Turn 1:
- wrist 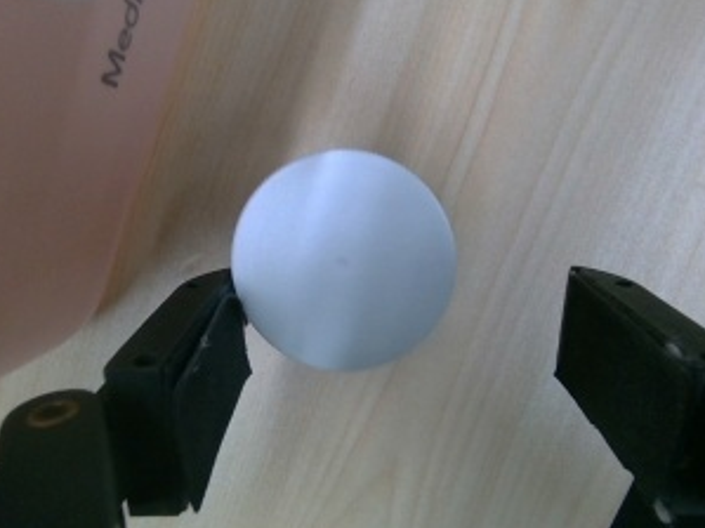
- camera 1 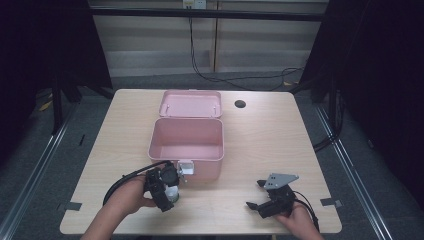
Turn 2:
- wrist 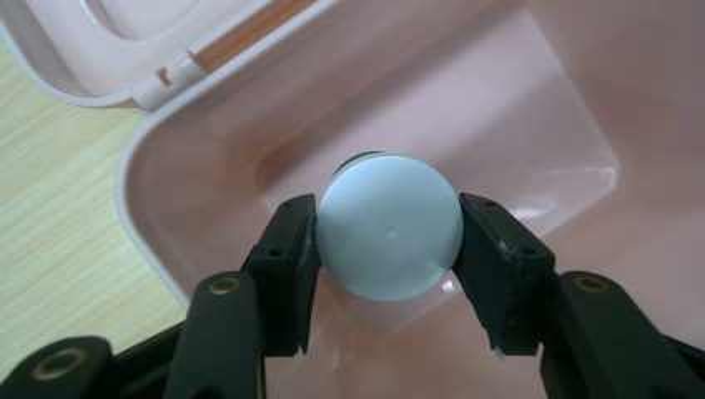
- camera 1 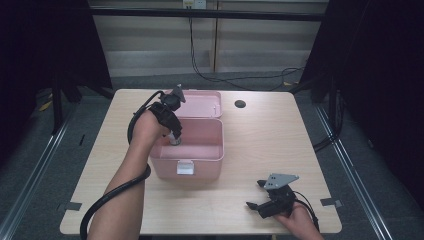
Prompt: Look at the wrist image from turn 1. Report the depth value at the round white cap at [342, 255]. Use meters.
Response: around 0.092 metres

